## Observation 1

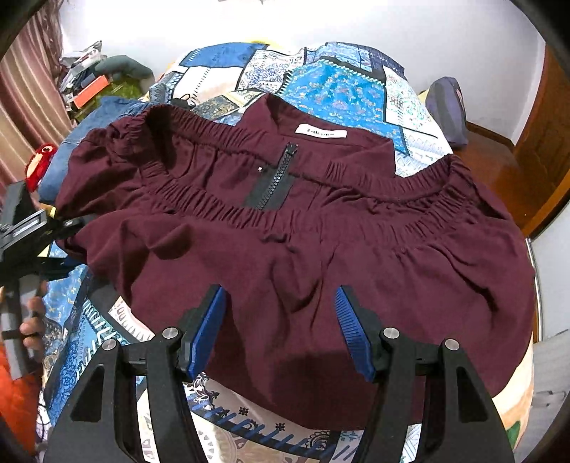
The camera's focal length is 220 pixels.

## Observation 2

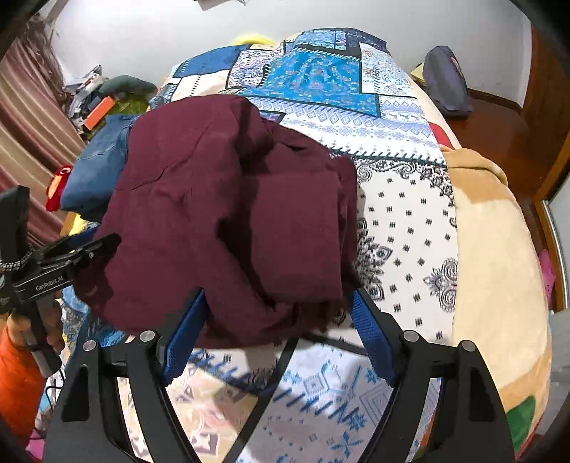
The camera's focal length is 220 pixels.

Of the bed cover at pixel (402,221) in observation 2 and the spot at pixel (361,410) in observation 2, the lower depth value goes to the spot at pixel (361,410) in observation 2.
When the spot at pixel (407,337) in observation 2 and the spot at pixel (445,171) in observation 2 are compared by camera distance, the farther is the spot at pixel (445,171) in observation 2.
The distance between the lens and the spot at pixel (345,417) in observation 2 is 10 centimeters.
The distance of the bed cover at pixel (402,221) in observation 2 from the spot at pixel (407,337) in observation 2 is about 14 centimeters.
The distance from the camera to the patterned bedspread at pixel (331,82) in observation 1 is 37 centimeters.
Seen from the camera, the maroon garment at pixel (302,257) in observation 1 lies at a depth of 15 centimeters.
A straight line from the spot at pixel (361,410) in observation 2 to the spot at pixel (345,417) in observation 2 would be 1 centimeter long.
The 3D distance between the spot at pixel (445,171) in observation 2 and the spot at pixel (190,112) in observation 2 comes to 27 centimeters.
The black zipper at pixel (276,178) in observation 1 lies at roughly 19 centimeters from the camera.
